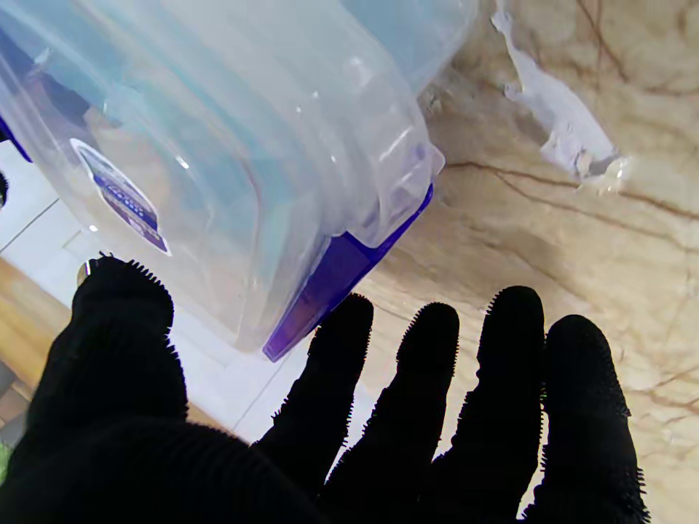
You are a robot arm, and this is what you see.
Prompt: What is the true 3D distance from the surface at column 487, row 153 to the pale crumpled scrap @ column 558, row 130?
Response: 2.3 cm

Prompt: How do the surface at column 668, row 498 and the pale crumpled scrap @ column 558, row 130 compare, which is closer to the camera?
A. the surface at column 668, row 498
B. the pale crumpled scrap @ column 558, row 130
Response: B

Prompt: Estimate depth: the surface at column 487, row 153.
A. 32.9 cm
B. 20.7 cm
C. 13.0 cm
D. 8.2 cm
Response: C

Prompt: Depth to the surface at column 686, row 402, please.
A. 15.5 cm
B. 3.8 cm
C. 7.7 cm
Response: A

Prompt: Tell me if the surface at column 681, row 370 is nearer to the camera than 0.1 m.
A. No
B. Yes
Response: A

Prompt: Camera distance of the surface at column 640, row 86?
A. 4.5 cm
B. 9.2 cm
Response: B

